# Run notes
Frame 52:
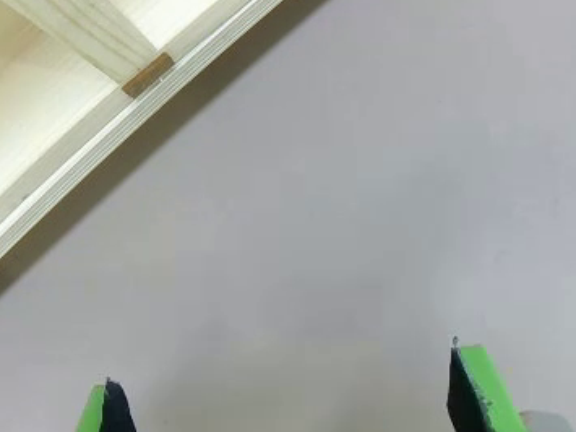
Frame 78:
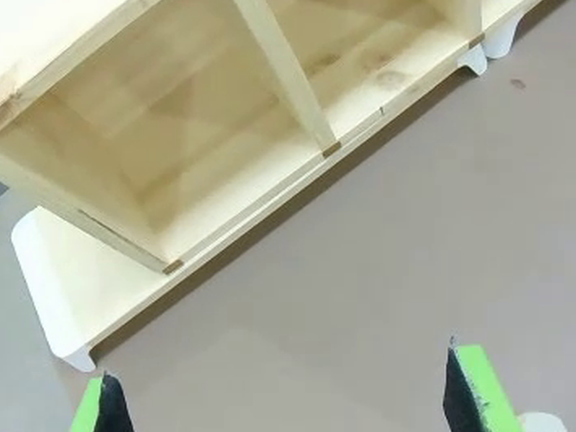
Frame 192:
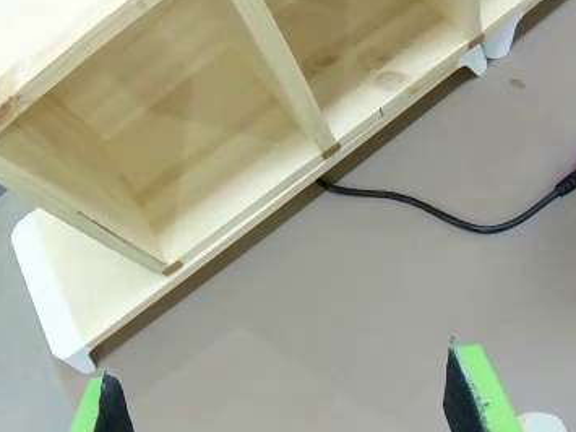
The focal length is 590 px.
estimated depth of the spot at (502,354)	500 mm.
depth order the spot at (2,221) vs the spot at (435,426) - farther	The spot at (2,221).
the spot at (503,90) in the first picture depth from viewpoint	240 mm.
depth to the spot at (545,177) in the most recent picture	544 mm.
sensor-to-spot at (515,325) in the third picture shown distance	505 mm.
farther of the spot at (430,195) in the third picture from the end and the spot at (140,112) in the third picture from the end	The spot at (430,195) in the third picture from the end.
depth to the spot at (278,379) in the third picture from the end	242 mm.
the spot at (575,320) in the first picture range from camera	227 mm.
